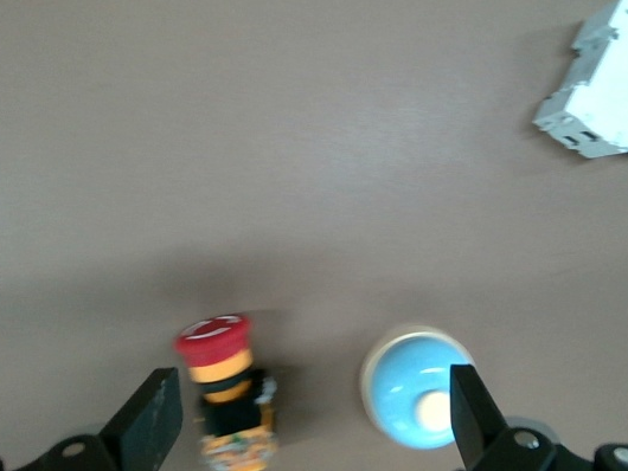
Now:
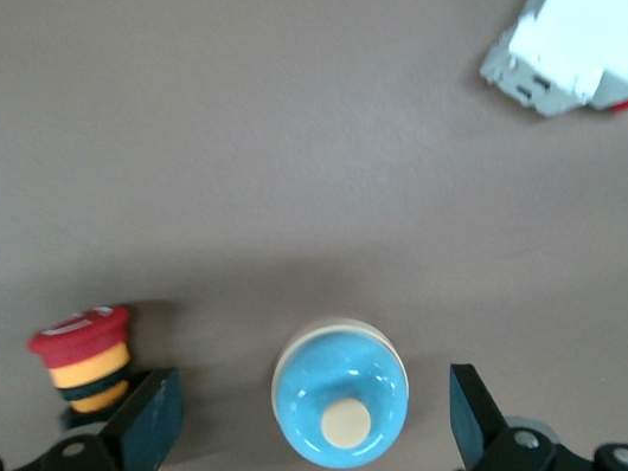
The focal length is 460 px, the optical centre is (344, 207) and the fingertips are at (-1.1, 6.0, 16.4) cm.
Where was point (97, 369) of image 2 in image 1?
[230, 368]
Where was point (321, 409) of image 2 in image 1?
[411, 400]
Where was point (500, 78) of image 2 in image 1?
[552, 129]
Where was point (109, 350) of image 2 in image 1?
[239, 353]
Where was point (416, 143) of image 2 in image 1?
[480, 180]
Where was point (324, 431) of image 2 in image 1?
[415, 418]
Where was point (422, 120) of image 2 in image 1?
[486, 160]
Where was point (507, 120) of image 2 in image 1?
[555, 161]
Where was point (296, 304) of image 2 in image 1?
[381, 314]
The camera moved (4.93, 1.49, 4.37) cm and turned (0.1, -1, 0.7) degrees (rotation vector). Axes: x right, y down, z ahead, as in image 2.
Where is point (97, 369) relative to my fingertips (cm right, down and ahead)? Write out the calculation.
Match in image 1: (230, 368)
Lens distortion: small
With the camera's turn undone = (230, 368) rotated by (-0.1, 1, -0.7) degrees = (240, 370)
Shift in x = 240 - 97 = 143 px
Pixels from centre = 240 - 344 = -104 px
Depth = (focal length * move right - pixels from centre * move ahead) / shift = (460 * 4.93 - (-104) * 4.37) / 143 = (2267.8 - (-454.48)) / 143 = 2722.28 / 143 = 19.0 cm
Right of the camera = (x - centre x) * depth / focal length = (97 - 344) * 19.0 / 460 = -10.2 cm
Down from the camera = (y - centre y) * depth / focal length = (369 - 207) * 19.0 / 460 = 6.7 cm
Offset = (right, down, depth) - fingertips = (-10.2, 6.7, 19.0) - (-1.1, 6.0, 16.4) = (-9.1, 0.7, 2.6) cm
Between the fingers? no
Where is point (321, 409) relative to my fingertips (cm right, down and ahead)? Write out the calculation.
Match in image 1: (411, 400)
Lens distortion: small
With the camera's turn undone = (411, 400) rotated by (-0.1, 1, -0.7) degrees = (422, 401)
Shift in x = 422 - 321 = 101 px
Pixels from centre = 422 - 344 = 78 px
Depth = (focal length * move right - pixels from centre * move ahead) / shift = (460 * 4.93 - 78 * 4.37) / 101 = (2267.8 - 340.86) / 101 = 1926.94 / 101 = 19.1 cm
Right of the camera = (x - centre x) * depth / focal length = (321 - 344) * 19.1 / 460 = -1.0 cm
Down from the camera = (y - centre y) * depth / focal length = (409 - 207) * 19.1 / 460 = 8.4 cm
Offset = (right, down, depth) - fingertips = (-1.0, 8.4, 19.1) - (-1.1, 6.0, 16.4) = (0.1, 2.4, 2.7) cm
Between the fingers? no
